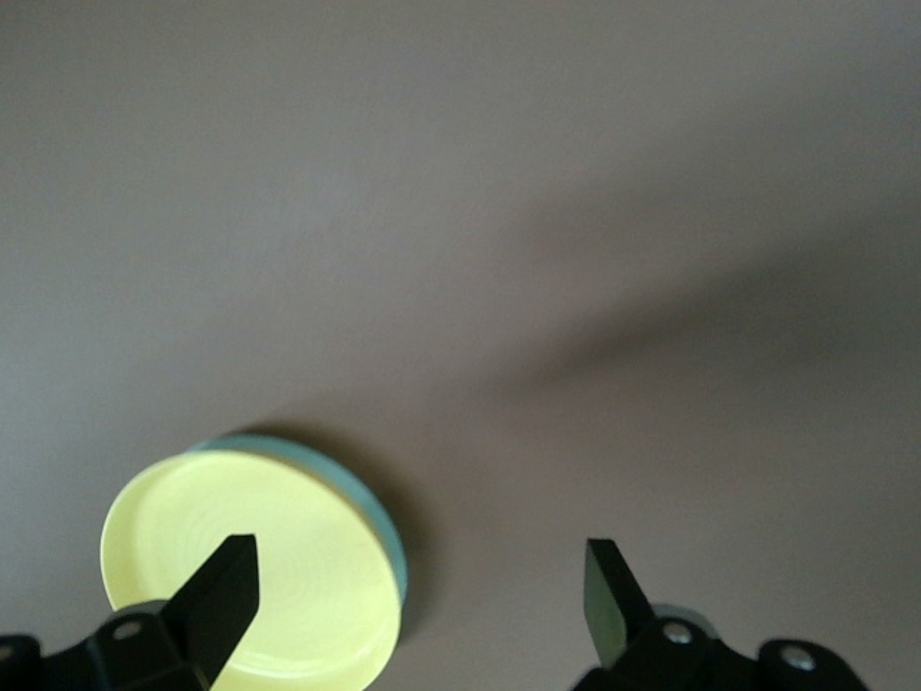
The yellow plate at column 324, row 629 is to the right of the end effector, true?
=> No
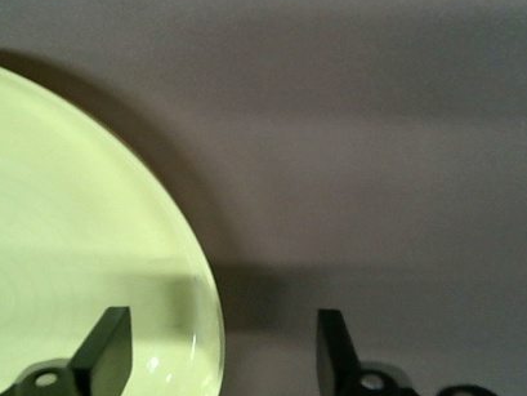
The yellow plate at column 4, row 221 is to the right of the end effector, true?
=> No
